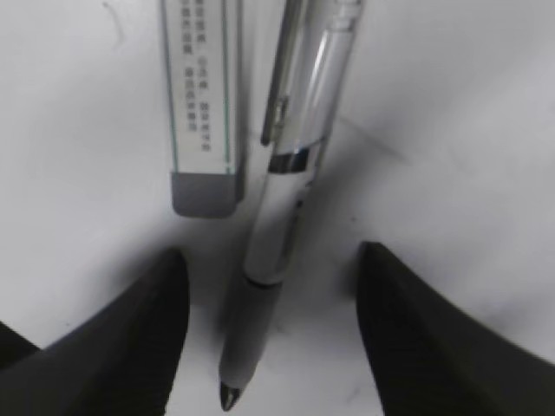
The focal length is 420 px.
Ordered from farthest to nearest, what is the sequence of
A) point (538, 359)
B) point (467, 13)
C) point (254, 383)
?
point (254, 383), point (467, 13), point (538, 359)

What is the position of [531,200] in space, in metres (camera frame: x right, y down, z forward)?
(0.064, 0.002, 0.109)

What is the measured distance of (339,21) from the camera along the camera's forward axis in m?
0.091

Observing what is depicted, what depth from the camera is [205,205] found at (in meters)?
0.101

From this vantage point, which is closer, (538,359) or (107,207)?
(538,359)

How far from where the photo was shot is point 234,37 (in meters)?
0.089

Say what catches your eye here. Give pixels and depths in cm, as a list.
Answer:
- eraser [201, 104]: 9.1 cm
- pen [277, 225]: 10.6 cm

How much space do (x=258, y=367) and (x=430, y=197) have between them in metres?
0.077

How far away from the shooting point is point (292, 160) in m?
0.098

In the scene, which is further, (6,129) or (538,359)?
(6,129)

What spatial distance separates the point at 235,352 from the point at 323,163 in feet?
0.204

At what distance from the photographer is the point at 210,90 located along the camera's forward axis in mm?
90

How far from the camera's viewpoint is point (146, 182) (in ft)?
0.359

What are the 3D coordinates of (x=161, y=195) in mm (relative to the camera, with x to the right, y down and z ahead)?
(-30, 1, 111)

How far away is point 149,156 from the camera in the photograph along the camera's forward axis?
106 millimetres

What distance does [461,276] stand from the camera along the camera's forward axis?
0.120 metres

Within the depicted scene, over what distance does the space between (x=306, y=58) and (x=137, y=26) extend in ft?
0.122

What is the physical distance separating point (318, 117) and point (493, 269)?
67mm
